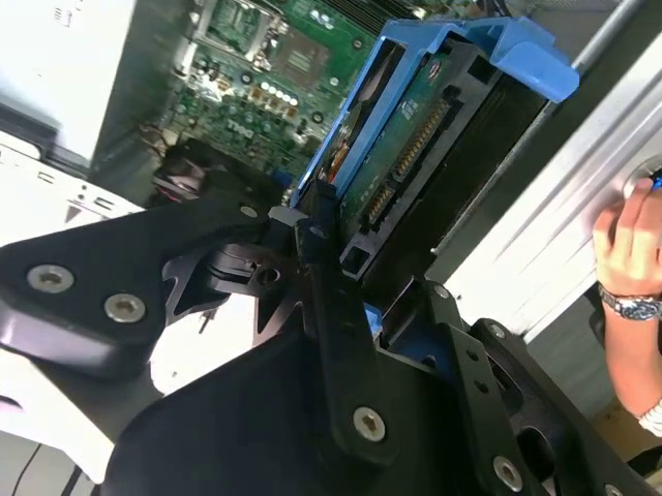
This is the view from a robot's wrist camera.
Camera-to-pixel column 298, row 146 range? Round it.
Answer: Looks like 41 centimeters.
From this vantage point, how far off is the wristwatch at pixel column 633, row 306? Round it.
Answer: It's 49 centimeters away.
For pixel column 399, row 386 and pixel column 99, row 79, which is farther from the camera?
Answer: My answer is pixel column 99, row 79.
